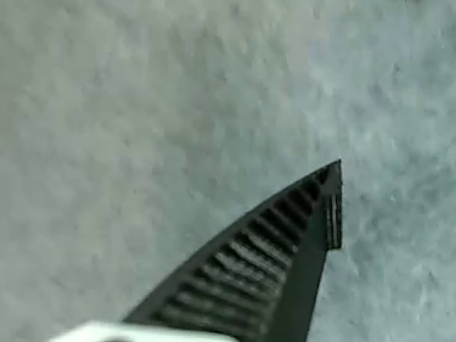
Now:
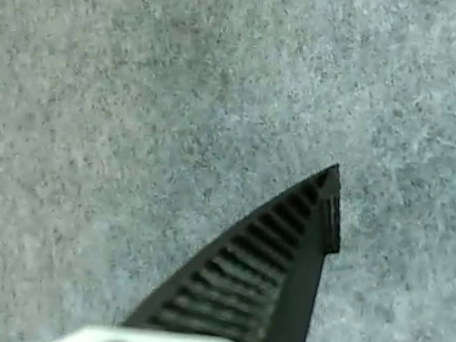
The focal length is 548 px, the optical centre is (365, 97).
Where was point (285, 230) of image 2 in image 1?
on the gripper
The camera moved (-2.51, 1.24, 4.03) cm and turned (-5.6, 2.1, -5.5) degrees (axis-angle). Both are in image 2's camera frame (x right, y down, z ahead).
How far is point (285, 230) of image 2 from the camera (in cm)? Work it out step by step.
Same point in image 1: it moves with the camera, so can't triangulate
Depth: about 10.3 cm
